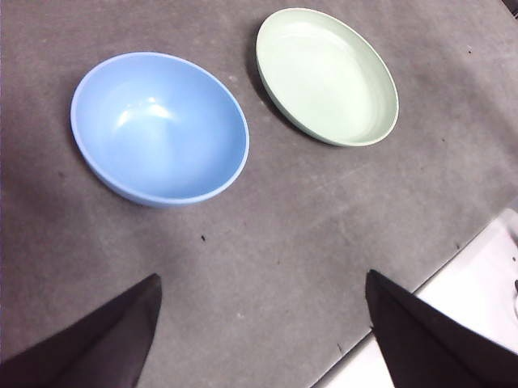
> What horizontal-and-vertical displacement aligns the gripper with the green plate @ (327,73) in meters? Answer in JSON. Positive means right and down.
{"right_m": 0.080, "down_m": -0.051}
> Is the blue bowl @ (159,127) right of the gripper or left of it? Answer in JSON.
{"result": "left"}
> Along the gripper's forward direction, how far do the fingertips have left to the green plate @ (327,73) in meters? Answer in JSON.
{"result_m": 0.396}
